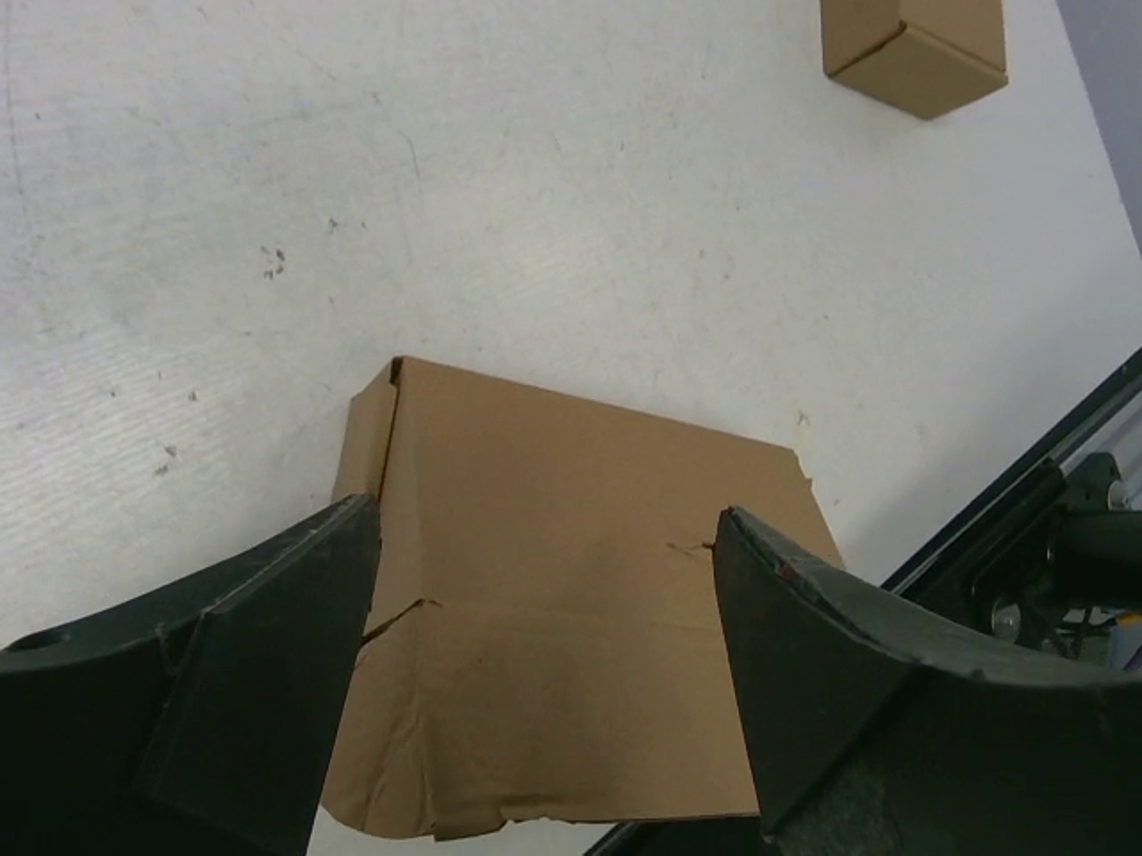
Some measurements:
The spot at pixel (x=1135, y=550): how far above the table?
~5.5 centimeters.
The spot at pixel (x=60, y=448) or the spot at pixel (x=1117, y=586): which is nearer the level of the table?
The spot at pixel (x=60, y=448).
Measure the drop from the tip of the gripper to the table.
~13.2 centimeters.
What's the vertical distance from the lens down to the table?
~26.7 centimeters.
